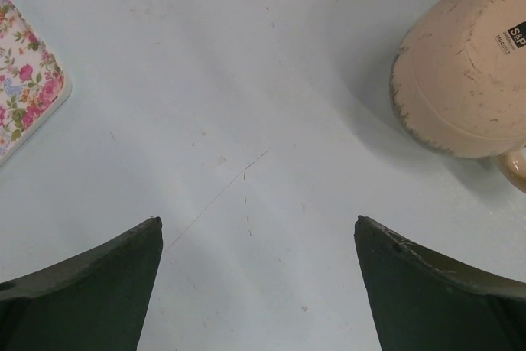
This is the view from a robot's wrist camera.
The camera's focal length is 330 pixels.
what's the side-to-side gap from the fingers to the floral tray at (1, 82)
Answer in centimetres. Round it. The side offset from the fingertips to the floral tray at (1, 82) works out to 25 centimetres left.
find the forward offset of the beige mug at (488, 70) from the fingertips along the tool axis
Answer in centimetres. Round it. The gripper's remaining advance to be level with the beige mug at (488, 70) is 7 centimetres.
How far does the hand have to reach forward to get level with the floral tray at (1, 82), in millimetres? The gripper's remaining advance to be level with the floral tray at (1, 82) is 197 millimetres.
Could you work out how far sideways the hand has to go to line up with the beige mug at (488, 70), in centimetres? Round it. The arm's lateral step to align the jaws with the beige mug at (488, 70) is 11 centimetres right.
